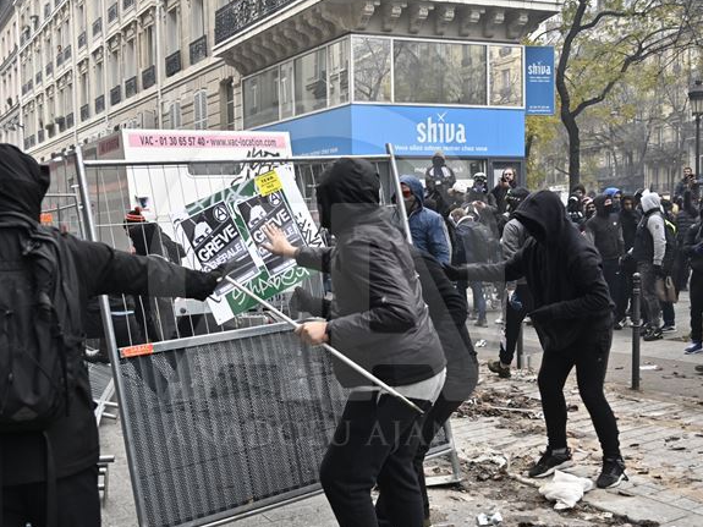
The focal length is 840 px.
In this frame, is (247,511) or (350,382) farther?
(247,511)

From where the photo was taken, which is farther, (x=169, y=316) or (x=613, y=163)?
(x=613, y=163)

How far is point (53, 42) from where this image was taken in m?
53.2

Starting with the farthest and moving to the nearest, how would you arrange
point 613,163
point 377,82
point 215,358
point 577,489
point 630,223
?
point 613,163, point 377,82, point 630,223, point 577,489, point 215,358

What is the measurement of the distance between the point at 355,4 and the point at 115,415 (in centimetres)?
1696

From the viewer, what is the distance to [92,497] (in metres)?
2.66

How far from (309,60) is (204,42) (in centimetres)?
782

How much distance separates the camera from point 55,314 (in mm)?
2501

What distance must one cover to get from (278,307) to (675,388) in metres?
5.23

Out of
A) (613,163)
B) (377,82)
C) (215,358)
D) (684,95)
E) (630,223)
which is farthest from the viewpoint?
(613,163)

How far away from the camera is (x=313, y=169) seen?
4.97m

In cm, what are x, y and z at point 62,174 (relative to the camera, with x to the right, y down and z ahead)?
(-440, -136, 1277)

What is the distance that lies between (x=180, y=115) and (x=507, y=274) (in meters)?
29.2

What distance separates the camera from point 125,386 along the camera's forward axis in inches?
160

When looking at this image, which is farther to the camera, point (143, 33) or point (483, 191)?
point (143, 33)

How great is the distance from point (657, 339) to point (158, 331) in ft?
29.5

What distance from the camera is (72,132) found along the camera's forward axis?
48.7m

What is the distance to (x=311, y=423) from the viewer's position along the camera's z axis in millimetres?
4540

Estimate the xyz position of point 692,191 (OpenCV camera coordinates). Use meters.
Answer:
(5.97, -1.26, 14.98)

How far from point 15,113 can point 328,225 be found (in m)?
67.1

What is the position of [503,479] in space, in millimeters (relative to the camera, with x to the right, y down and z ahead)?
(998, 1427, 5569)

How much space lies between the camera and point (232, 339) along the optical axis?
4.34 metres

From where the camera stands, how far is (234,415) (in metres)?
4.27
